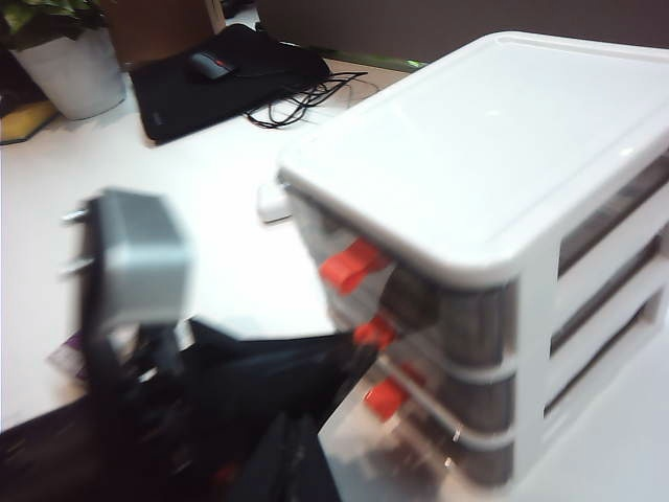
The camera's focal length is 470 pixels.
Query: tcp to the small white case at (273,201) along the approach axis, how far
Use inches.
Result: 14.1 inches
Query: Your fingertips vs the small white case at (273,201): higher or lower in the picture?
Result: lower
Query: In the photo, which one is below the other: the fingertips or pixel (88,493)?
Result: pixel (88,493)
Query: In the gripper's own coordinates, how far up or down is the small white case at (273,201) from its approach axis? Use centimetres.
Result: 12.2 centimetres down
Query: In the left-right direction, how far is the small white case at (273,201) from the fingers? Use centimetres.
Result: 6.5 centimetres to the left
